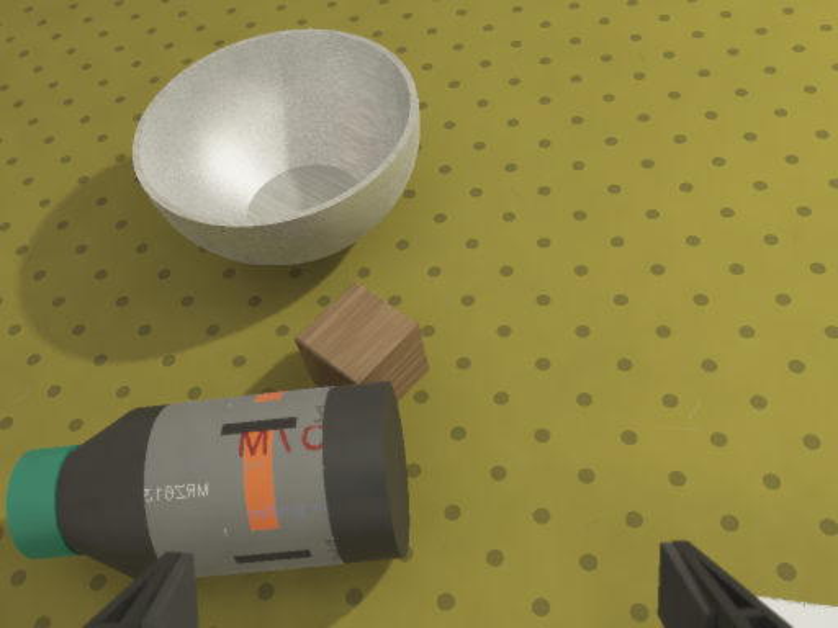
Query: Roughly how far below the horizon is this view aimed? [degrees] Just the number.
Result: 53
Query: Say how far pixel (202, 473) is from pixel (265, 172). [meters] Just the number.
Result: 0.152
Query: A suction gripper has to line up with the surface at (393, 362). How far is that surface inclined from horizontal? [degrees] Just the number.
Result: 89
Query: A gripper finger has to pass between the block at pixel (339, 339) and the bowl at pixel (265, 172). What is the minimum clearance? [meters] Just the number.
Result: 0.016
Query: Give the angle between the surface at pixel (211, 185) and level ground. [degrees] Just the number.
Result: 46
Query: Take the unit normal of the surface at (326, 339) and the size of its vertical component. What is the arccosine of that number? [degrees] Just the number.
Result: 0
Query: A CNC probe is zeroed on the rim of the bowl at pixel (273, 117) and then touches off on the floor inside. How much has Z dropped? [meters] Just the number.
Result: 0.043
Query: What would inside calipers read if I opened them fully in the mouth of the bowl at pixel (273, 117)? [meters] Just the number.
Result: 0.092
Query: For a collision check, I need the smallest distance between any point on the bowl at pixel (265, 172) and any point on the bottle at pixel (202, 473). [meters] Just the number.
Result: 0.050
